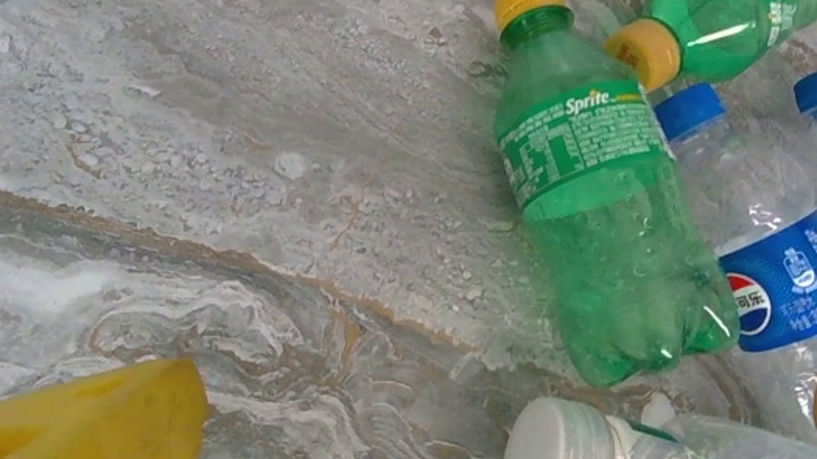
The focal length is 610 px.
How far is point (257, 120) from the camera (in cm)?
21.8
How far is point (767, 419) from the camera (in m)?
0.261
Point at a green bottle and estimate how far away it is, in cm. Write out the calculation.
Pixel: (592, 199)
Edges: (516, 201), (668, 147)
Size in pixels = √((668 - 516)² + (201 - 147)²) = 161 px
Actual size ≈ 5.8 cm
Distance = focal length · actual size / size in pixels = 610 · 5.8 / 161 = 22.0 cm
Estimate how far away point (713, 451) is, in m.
0.200
